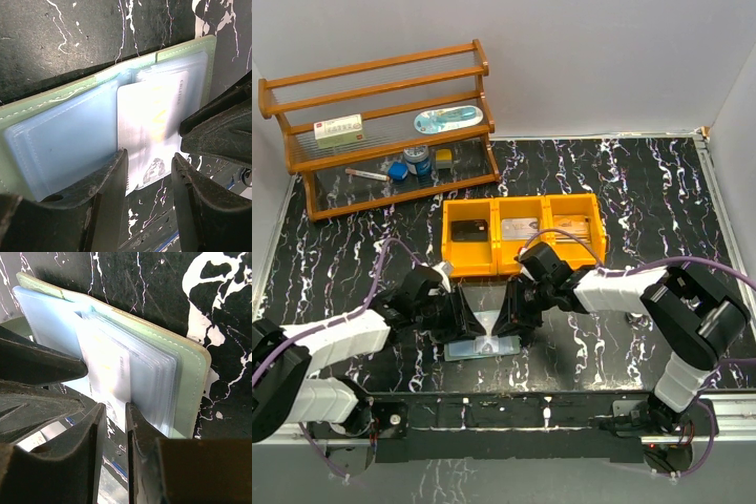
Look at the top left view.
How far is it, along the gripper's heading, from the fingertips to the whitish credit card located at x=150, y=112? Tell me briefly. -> The whitish credit card located at x=150, y=112 is 1.0 inches ahead.
